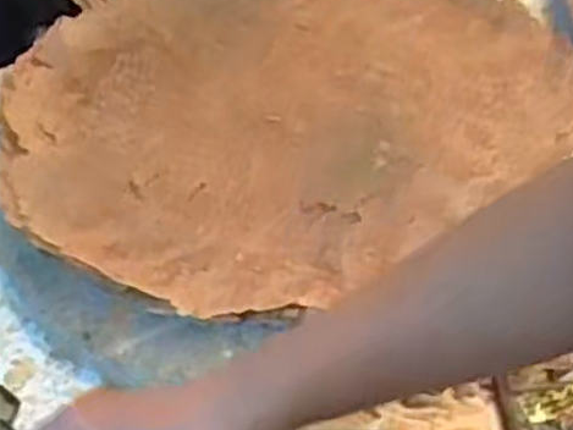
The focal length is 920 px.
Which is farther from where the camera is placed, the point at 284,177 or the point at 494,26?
the point at 494,26

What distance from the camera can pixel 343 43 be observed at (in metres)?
1.061

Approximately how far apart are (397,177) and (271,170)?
131mm

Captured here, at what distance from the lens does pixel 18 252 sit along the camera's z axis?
2.896ft

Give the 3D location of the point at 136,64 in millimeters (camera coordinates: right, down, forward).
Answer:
(-177, -178, 1086)

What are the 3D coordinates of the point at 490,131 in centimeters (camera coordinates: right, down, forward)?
(20.7, -8.5, 94.4)

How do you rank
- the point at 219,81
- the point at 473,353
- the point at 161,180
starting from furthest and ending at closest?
1. the point at 219,81
2. the point at 161,180
3. the point at 473,353

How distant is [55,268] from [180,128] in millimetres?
221

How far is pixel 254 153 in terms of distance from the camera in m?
0.959

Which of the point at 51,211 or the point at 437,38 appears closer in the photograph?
the point at 51,211

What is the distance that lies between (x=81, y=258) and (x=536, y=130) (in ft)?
1.519

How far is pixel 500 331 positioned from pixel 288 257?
1.406ft

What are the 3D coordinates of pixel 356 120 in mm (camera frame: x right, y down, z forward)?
(72, -98, 957)

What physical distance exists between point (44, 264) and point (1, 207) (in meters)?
0.097

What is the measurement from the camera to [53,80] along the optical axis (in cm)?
107.0

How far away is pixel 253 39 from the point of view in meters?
1.066

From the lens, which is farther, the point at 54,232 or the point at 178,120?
the point at 178,120

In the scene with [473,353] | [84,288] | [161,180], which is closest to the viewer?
[473,353]

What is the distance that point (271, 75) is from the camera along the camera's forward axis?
3.384ft

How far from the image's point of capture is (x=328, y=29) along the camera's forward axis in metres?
1.075

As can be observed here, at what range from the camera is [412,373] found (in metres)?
0.445

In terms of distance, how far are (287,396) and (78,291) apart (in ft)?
1.477

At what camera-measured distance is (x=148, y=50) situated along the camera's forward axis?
110.1cm
